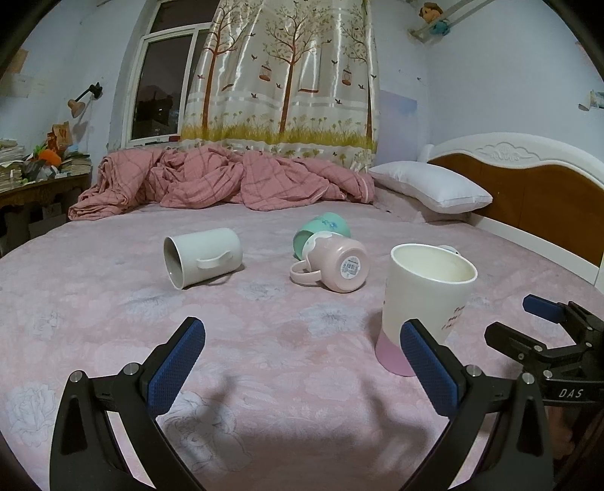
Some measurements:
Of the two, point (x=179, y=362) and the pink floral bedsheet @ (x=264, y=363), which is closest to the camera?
Point (x=179, y=362), I think.
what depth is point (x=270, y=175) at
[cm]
It's roughly 102.9 centimeters from the lens.
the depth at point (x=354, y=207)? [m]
Depth: 1.058 meters.
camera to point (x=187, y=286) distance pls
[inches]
It's roughly 11.8 inches from the lens.
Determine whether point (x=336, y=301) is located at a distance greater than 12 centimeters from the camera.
Yep
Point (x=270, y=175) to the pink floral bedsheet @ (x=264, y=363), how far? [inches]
Roughly 38.0 inches.
